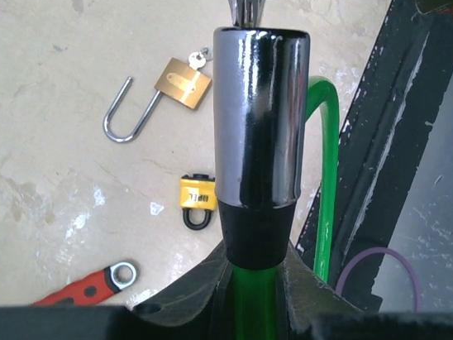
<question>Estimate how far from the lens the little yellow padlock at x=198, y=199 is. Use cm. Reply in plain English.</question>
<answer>From the viewpoint of this photo, the little yellow padlock at x=198, y=199 is 41.7 centimetres away.</answer>
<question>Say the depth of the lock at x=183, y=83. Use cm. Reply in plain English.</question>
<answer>Seen from the camera, the lock at x=183, y=83 lies at a depth of 43.6 centimetres.</answer>
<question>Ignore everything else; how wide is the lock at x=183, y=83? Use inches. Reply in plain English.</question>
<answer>The span of the lock at x=183, y=83 from edge to edge is 2.2 inches.</answer>
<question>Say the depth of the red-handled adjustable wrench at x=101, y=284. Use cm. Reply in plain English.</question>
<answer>Along the camera's viewing axis, the red-handled adjustable wrench at x=101, y=284 is 41.2 centimetres out.</answer>
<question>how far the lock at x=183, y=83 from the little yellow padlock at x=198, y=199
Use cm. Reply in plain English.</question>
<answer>The actual distance between the lock at x=183, y=83 and the little yellow padlock at x=198, y=199 is close to 14.4 centimetres.</answer>
